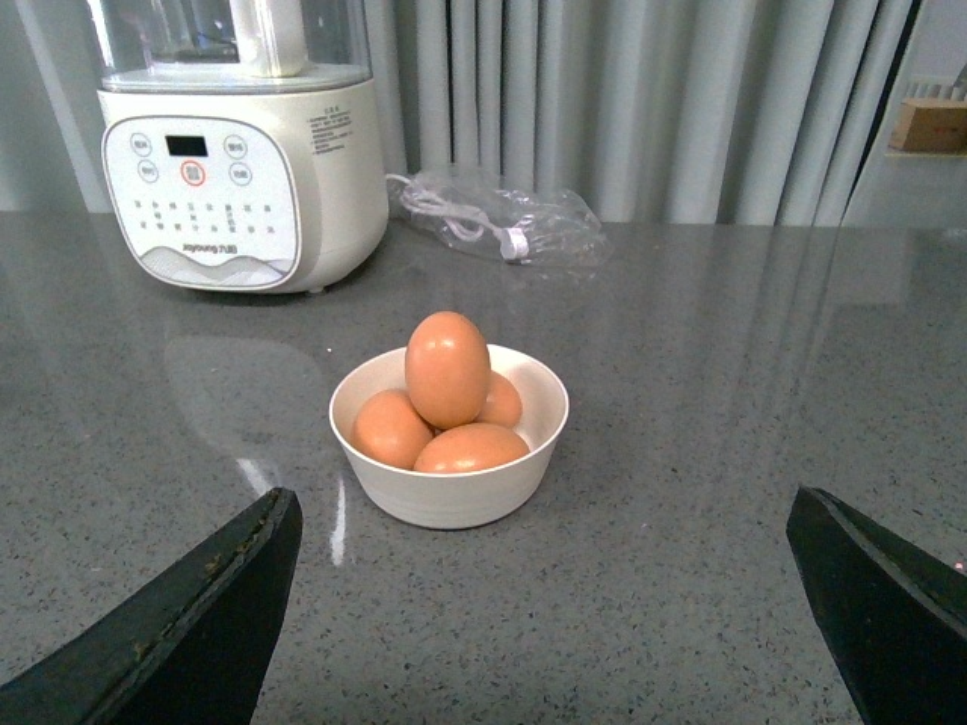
A grasp on the egg near (447, 355) requires a jaw opening of about 41 mm.
From the lens, the egg near (447, 355) is about 283 mm away.
The real-world distance between the egg near (447, 355) and the box near (931, 124) is approximately 712 mm.
